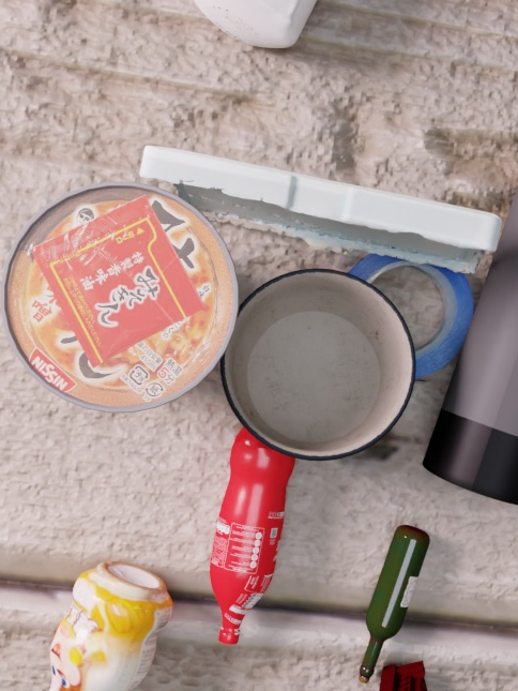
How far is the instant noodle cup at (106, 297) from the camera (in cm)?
58.3
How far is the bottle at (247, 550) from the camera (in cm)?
63.1
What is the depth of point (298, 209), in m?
0.559
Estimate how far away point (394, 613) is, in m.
0.641
